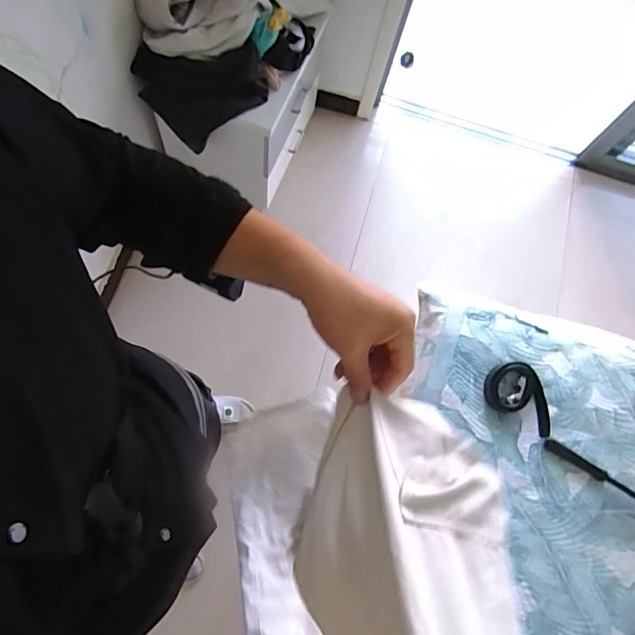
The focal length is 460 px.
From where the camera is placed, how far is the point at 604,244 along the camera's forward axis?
2023 mm

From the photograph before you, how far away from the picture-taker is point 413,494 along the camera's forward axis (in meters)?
0.36

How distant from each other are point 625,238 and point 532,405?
1.27 metres

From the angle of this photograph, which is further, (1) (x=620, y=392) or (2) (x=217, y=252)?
(1) (x=620, y=392)

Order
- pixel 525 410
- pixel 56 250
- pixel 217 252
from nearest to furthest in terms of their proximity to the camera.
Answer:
pixel 56 250, pixel 217 252, pixel 525 410

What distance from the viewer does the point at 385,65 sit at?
180.5 centimetres

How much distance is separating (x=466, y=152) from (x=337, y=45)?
0.70m

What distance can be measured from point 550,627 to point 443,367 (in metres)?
0.59

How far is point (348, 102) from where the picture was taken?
1.91m

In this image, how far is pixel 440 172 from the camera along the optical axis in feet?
6.57

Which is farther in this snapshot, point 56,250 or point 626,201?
point 626,201

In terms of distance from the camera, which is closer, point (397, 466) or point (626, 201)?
point (397, 466)

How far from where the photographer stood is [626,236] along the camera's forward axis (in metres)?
2.00

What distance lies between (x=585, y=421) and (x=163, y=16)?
58.71 inches

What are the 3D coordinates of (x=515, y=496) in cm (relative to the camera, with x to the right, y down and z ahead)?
(45.9, 41.9, 109.3)

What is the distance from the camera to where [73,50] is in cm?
105.0

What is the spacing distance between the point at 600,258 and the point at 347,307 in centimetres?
202.5

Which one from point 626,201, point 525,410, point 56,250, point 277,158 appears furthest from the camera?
point 626,201

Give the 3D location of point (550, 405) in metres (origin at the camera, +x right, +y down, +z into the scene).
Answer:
(0.572, 0.219, 1.162)

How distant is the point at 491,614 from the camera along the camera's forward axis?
0.33 meters

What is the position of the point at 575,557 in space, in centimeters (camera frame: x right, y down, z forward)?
(57.9, 54.3, 106.1)

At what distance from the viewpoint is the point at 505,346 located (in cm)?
120.4

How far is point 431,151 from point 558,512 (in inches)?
58.39
